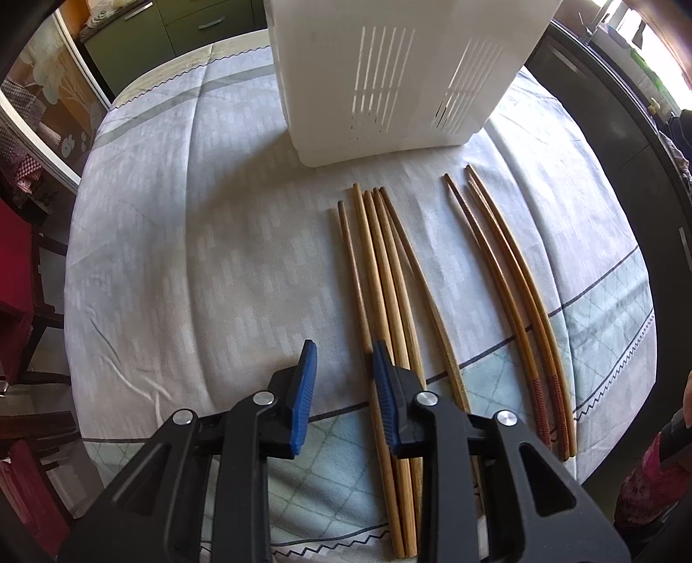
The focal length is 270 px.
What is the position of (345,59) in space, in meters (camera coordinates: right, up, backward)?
(0.001, 0.092, -0.081)

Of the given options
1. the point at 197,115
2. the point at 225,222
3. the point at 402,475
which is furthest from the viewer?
the point at 197,115

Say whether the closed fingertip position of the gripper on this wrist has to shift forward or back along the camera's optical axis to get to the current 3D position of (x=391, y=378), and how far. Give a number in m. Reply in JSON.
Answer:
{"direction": "back", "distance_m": 0.042}

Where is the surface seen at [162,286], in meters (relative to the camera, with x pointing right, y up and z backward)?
(-0.109, -0.002, -0.134)

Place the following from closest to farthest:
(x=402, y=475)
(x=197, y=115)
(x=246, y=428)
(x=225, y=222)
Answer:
(x=246, y=428) → (x=402, y=475) → (x=225, y=222) → (x=197, y=115)

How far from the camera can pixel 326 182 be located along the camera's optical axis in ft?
0.51

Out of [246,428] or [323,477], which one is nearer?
[246,428]

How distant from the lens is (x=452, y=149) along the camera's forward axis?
168mm

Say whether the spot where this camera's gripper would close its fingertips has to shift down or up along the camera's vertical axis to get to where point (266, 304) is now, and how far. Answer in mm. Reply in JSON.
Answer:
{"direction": "up", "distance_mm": 24}

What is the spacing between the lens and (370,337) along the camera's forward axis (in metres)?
0.13

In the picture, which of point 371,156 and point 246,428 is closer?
point 246,428

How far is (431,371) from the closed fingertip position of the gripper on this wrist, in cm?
4.9

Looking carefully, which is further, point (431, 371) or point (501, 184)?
point (501, 184)

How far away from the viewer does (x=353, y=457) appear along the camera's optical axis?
11.9 cm

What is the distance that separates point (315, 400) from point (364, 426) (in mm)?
29

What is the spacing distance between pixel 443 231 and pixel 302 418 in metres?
0.13

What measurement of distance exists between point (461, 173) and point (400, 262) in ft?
0.28

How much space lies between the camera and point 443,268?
5.72 inches

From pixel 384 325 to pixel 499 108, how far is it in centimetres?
24.5

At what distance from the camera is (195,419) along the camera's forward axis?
64mm

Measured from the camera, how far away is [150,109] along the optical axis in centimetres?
17.1

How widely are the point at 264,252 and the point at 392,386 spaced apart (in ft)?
0.32

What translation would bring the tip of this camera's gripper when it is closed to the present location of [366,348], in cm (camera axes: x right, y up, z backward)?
(1.2, 0.2, -0.2)

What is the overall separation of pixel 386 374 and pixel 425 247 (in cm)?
8.3

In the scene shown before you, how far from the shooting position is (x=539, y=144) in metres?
0.18

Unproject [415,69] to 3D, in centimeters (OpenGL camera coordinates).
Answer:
(3.4, 10.0, -9.1)

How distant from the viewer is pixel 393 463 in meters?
0.12
